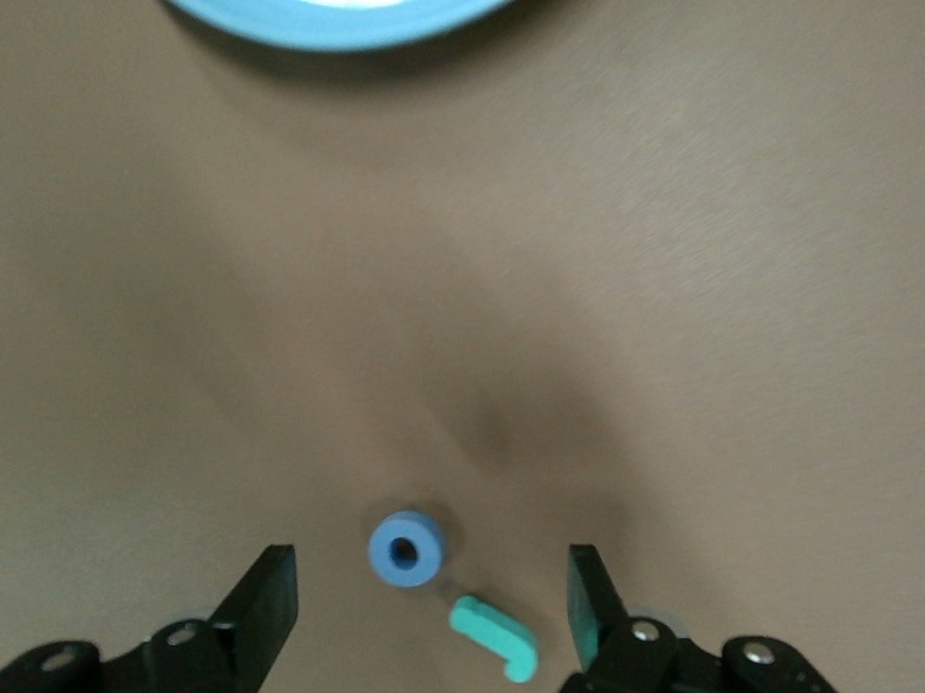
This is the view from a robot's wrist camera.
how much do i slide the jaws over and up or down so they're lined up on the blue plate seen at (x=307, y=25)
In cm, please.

3.5 cm to the left, 15.5 cm up

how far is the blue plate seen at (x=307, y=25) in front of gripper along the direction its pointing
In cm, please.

0.6 cm

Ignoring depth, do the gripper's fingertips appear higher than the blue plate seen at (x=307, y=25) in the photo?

no

